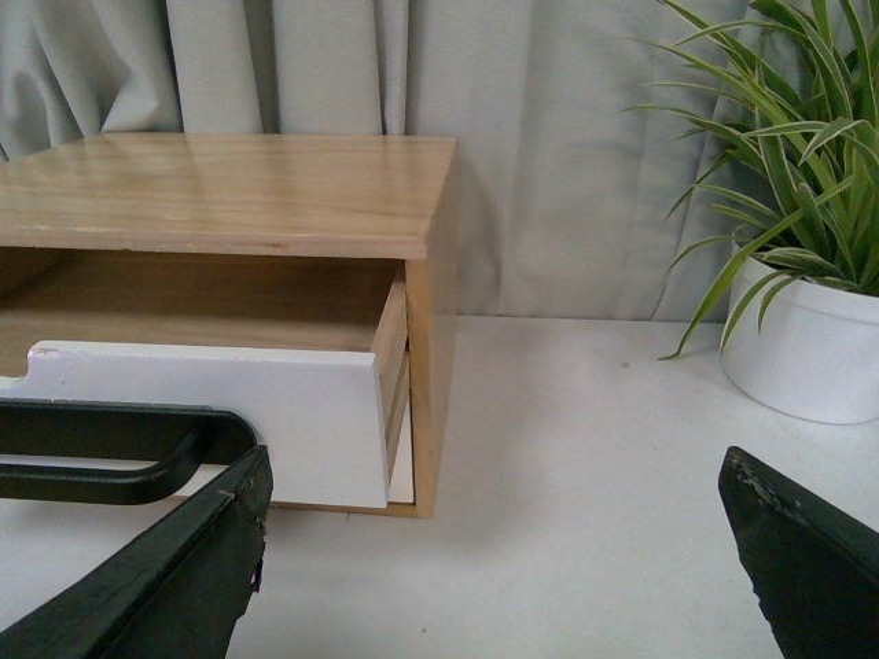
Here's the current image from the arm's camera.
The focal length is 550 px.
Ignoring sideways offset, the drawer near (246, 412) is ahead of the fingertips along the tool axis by 4in.
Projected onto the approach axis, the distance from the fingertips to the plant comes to 13in.
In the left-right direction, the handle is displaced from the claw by 6in left.
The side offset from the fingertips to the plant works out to 11in right.
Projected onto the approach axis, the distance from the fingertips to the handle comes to 4in.
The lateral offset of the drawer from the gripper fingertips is 3in left.
